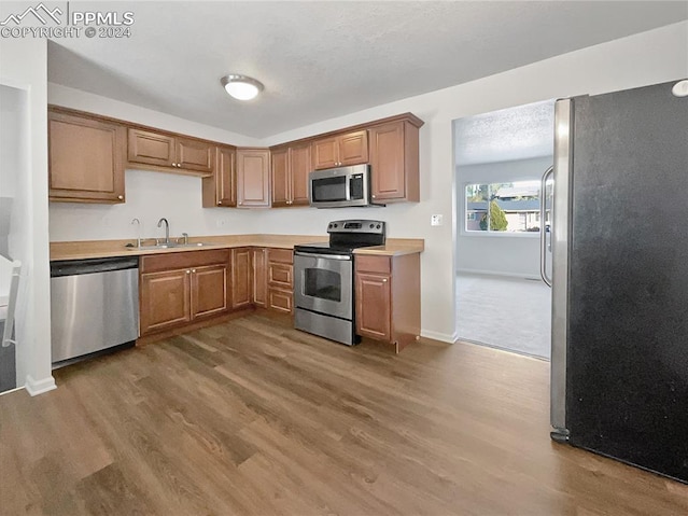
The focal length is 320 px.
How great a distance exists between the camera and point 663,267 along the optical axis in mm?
1383

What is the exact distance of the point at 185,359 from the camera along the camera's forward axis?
2.76m

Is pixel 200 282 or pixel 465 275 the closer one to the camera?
pixel 200 282

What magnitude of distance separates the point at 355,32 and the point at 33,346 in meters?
3.07

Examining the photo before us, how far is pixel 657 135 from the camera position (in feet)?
4.53

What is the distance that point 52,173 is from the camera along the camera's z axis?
8.81ft

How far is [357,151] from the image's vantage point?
331 centimetres

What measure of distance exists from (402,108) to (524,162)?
170 inches

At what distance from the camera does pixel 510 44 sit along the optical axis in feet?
7.54

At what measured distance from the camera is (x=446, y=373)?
2502 mm

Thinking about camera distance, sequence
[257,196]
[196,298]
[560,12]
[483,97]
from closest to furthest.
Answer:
1. [560,12]
2. [483,97]
3. [196,298]
4. [257,196]

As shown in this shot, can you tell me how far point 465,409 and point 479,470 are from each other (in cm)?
51

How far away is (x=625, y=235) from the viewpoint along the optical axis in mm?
1459

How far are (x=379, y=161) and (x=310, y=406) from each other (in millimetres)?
2289

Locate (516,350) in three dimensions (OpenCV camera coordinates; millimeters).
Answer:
(1561, 839, 2911)

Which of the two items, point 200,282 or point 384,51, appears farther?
point 200,282

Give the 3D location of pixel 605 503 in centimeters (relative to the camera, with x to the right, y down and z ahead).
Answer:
(106, 100, 130)

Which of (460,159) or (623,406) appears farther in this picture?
(460,159)

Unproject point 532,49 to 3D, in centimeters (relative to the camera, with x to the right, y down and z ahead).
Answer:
(139, -154, 236)

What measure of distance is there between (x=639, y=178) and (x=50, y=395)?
3.60m

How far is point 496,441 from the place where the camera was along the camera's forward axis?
1.70 meters

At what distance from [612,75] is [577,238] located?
1594 mm

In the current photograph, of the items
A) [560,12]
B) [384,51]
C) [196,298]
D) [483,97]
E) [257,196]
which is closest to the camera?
[560,12]
